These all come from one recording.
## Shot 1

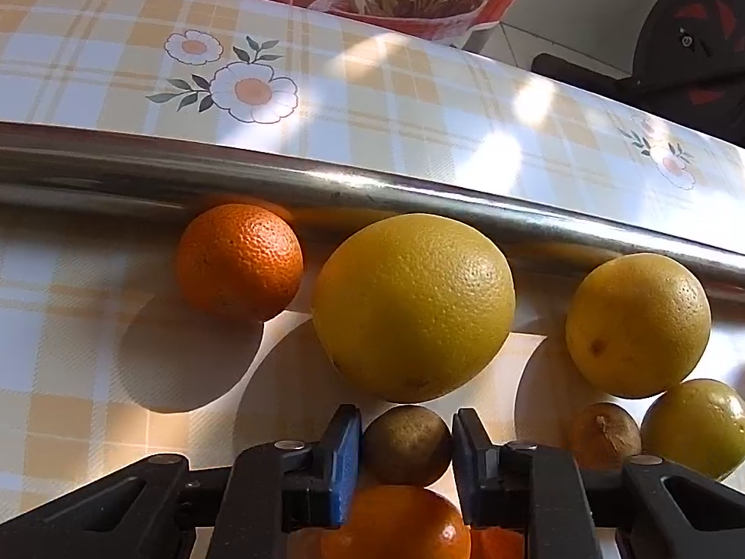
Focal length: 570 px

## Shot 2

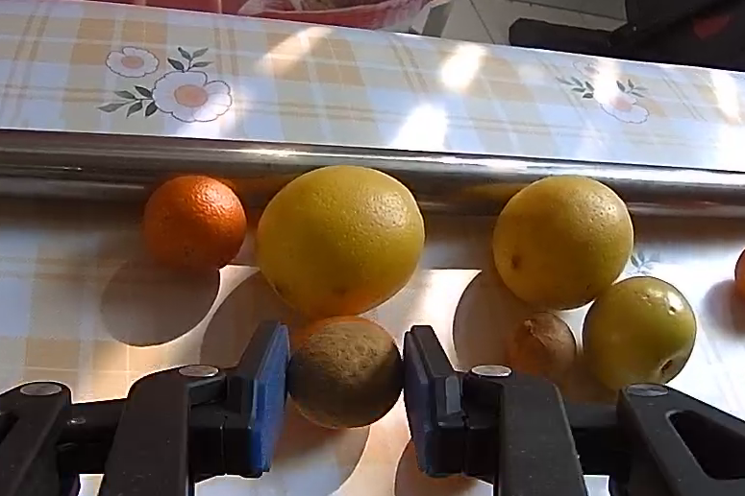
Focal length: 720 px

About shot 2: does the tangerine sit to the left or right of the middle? left
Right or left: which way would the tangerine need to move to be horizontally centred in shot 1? right
